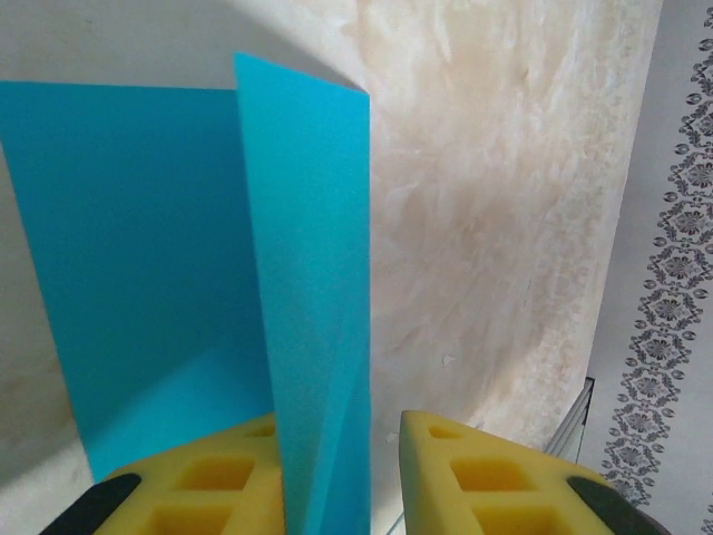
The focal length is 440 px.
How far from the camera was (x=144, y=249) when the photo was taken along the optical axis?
0.092 m

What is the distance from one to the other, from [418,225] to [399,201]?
0.018 m

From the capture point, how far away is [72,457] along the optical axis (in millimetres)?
91

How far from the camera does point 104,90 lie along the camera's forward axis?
0.264ft

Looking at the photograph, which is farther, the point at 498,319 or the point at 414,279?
the point at 498,319

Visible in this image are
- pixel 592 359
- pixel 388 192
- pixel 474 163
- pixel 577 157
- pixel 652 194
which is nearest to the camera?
pixel 388 192

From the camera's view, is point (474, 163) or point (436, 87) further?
point (474, 163)

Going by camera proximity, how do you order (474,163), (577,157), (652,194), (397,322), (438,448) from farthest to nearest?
(652,194) → (577,157) → (474,163) → (397,322) → (438,448)

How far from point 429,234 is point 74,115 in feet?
0.453

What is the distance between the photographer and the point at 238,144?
0.338 ft

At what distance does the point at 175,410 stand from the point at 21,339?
3.8 cm

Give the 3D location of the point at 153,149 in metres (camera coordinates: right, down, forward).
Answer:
(-0.040, -0.025, 0.089)

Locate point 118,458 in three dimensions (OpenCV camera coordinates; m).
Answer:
(-0.052, 0.042, 0.098)

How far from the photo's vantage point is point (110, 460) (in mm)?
97

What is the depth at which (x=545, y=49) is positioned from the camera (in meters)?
0.243

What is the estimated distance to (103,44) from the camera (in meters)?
0.080

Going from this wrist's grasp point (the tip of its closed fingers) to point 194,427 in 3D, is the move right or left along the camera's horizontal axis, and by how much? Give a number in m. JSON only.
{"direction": "left", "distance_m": 0.040}

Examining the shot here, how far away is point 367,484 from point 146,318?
12.7 cm

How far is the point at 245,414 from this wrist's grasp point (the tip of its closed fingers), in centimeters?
4.2

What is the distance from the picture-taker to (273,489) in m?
0.063

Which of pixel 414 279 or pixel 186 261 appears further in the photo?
pixel 414 279

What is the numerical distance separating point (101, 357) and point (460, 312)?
0.176 m

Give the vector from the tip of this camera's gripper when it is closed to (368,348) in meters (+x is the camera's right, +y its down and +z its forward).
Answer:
(0.006, -0.005, 0.072)

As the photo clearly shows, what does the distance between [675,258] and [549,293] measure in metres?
0.337

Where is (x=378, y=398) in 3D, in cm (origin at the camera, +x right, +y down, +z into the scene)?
(1.2, 5.3, 18.2)

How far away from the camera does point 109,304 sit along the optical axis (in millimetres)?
89

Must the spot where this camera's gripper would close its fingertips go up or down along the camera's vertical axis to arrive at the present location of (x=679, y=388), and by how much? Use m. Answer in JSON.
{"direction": "down", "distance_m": 0.126}
